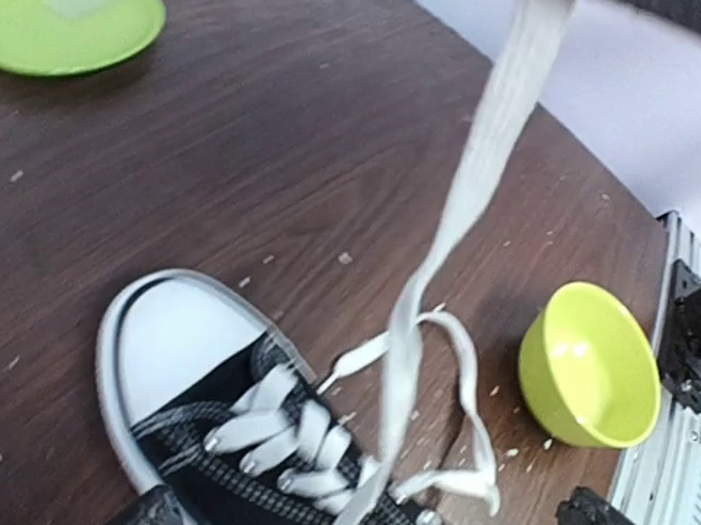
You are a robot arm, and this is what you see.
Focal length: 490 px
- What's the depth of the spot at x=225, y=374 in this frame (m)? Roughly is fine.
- roughly 0.19m
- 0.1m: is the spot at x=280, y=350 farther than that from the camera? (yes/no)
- yes
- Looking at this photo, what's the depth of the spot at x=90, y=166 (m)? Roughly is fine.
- roughly 0.26m
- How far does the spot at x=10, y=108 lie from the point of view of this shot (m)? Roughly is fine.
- roughly 0.26m
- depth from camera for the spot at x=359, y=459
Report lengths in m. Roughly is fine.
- roughly 0.18m
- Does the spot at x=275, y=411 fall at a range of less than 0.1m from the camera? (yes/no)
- no
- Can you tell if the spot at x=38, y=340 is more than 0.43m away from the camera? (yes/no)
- no
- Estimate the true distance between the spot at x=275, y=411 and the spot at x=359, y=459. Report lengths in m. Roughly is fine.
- roughly 0.04m
